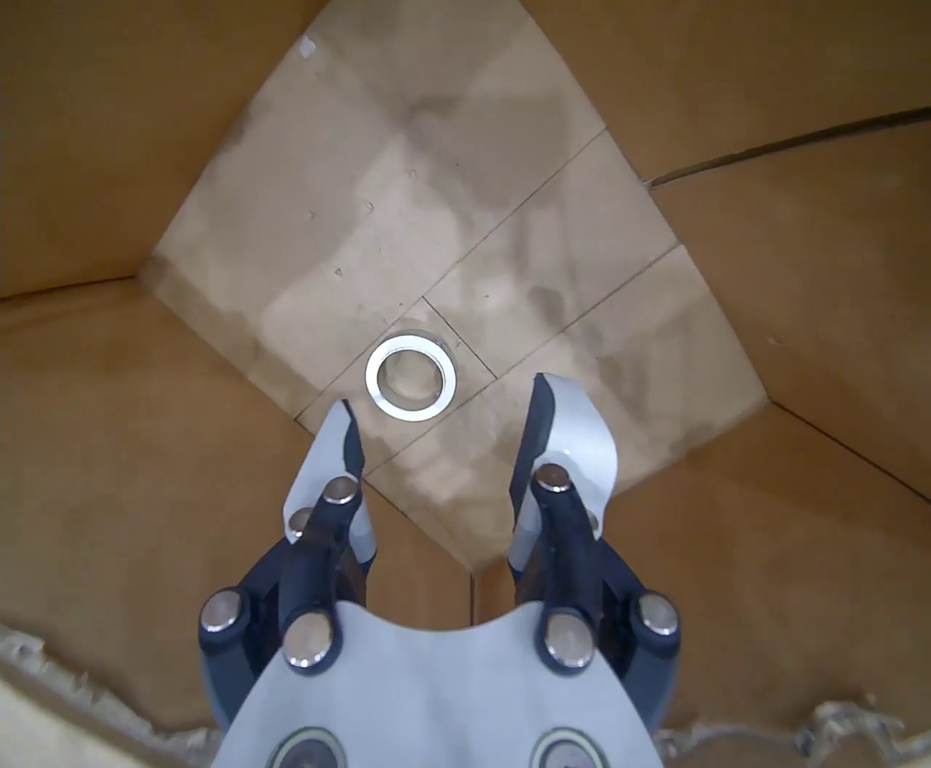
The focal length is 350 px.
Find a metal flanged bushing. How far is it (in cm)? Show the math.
Position in the image: (409, 409)
Opposite edges: (366, 386), (455, 368)
Size in the image = sqrt((455 - 366)^2 + (386 - 368)^2) = 91 px
True size ≈ 5.1 cm
Distance = focal length * true size / size in the image = 350 * 5.1 / 91 = 19.6 cm
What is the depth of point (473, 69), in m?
0.14
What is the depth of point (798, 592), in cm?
13.1
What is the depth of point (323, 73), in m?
0.14
